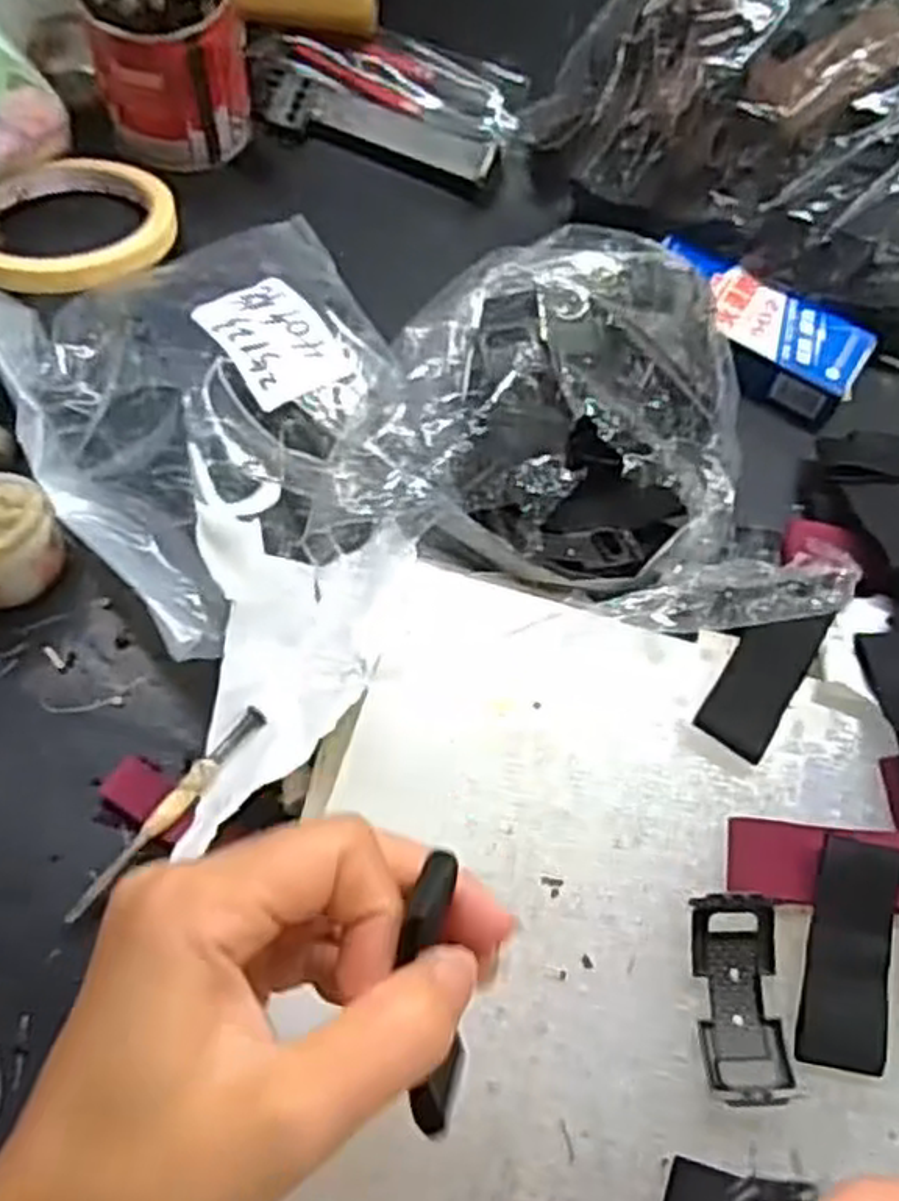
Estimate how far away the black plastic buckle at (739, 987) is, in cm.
30.1
